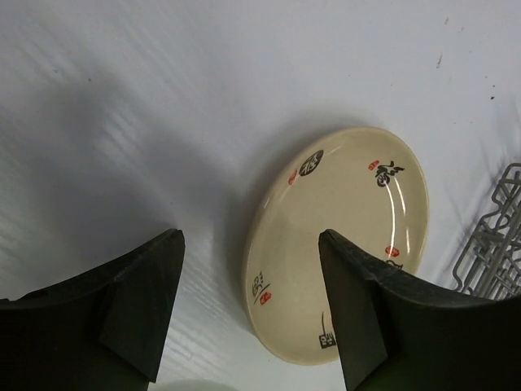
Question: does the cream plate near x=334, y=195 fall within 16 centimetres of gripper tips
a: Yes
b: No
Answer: a: Yes

